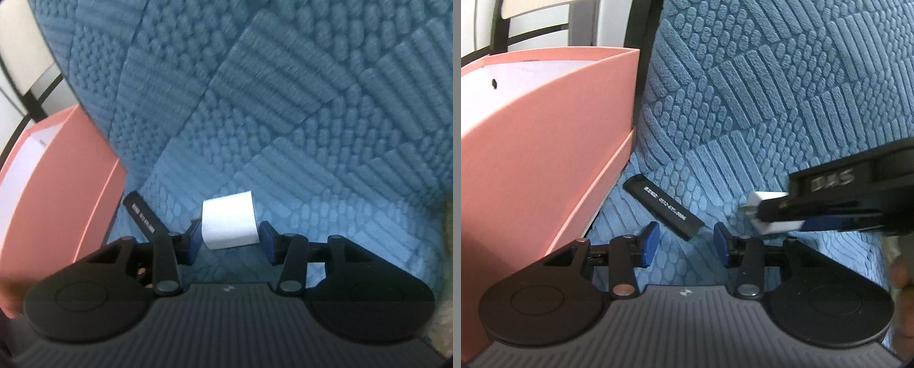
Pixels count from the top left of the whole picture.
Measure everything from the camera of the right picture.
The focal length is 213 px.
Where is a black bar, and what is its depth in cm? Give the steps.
Location: (663, 211)
Edges: (654, 217), (670, 196)
Apparent size = sqrt((670 - 654)^2 + (217 - 196)^2) = 26 px
Real size ≈ 2.4 cm
Distance = focal length * real size / apparent size = 213 * 2.4 / 26 = 19.7 cm
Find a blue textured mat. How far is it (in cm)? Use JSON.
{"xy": [758, 94], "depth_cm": 17.0}
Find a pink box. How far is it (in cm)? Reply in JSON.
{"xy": [555, 136], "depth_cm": 9.7}
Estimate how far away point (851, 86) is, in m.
0.146
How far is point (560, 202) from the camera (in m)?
0.116
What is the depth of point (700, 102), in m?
0.185
